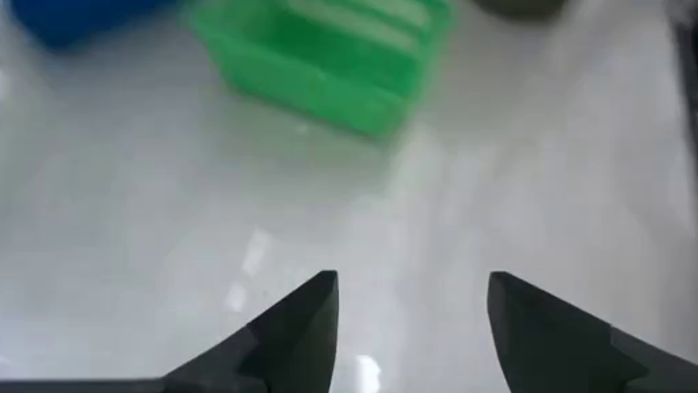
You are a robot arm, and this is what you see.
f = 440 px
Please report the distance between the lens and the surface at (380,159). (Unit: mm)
~319 mm
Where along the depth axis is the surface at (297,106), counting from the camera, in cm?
~32.3 cm
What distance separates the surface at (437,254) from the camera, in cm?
~28.7 cm
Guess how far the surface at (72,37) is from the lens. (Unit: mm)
~327 mm
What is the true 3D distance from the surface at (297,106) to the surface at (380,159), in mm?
~71 mm
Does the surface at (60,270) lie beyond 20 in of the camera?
No
